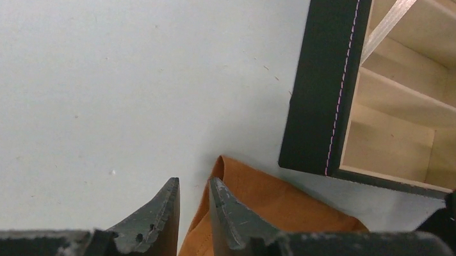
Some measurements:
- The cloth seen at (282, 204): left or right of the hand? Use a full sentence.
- Compared with the jaws, the cloth seen at (282, 204) is off to the right.
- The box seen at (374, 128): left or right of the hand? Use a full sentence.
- Compared with the jaws, the box seen at (374, 128) is off to the right.
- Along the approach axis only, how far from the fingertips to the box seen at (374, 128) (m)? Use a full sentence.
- For the fingertips to be even with the box seen at (374, 128), the arm must advance 0.078 m.
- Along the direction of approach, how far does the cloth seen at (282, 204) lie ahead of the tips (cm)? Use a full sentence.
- Along the gripper's pointing direction, the cloth seen at (282, 204) lies ahead of the fingertips by 1.2 cm.
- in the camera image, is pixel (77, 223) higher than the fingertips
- No.
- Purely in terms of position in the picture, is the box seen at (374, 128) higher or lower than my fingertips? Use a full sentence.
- In the picture, the box seen at (374, 128) appears higher than the fingertips.
